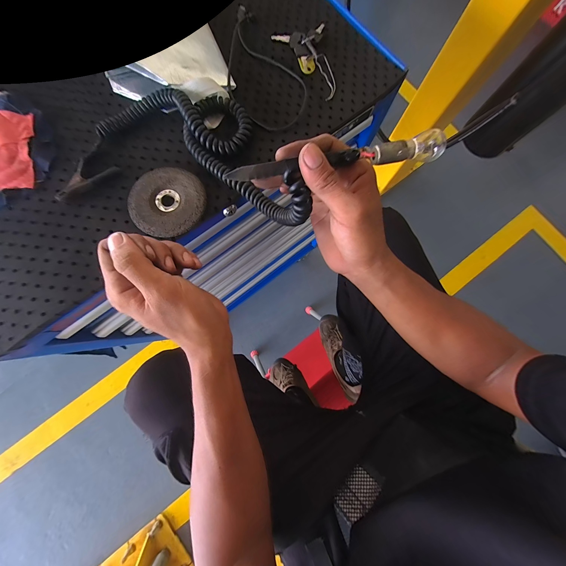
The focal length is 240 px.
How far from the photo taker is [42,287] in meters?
0.29

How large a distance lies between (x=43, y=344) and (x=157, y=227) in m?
0.23

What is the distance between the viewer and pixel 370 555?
0.878 feet

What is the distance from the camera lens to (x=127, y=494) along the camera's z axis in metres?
1.06

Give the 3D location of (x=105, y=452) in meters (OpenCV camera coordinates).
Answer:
(-0.792, 0.757, 1.072)

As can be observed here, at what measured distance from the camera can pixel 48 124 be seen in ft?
1.09

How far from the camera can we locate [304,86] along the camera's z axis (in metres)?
0.36

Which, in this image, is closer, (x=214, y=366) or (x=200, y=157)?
(x=214, y=366)

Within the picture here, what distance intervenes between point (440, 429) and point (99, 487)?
4.719 feet

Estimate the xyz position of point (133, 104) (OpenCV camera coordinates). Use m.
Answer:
(-0.218, -0.260, 0.350)

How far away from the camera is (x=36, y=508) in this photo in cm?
103.8

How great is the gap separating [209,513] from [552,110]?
1277mm

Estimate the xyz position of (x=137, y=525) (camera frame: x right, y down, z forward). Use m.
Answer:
(-0.626, 1.044, 1.032)

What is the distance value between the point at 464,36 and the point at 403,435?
1067mm

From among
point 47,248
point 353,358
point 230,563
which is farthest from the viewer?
point 353,358

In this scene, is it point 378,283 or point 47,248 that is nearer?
point 378,283

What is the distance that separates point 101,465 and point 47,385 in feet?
1.50

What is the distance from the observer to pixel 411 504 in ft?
0.89

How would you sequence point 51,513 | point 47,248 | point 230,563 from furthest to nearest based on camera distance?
1. point 51,513
2. point 47,248
3. point 230,563

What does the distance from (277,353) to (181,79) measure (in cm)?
111.2

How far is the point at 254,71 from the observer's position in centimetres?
36.4

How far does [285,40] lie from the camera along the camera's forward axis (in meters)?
0.37
